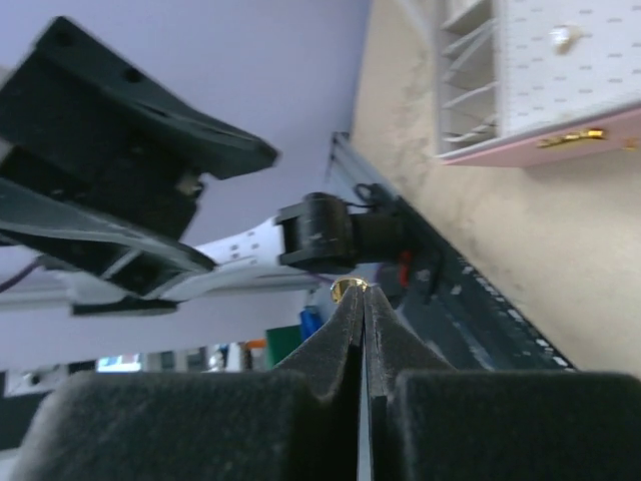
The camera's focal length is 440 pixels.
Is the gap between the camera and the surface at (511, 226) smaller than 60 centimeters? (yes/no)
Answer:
yes
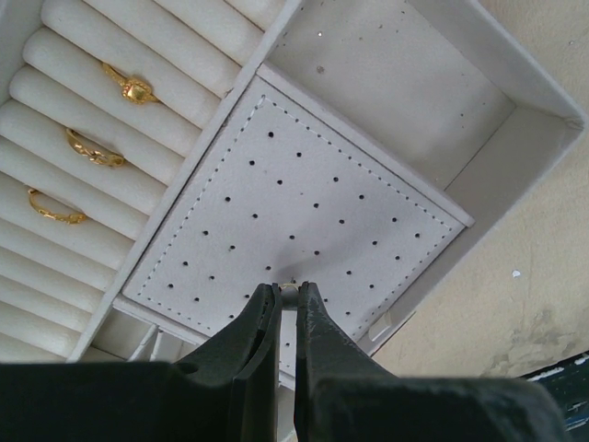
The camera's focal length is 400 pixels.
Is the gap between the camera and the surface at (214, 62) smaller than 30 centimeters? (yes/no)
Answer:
yes
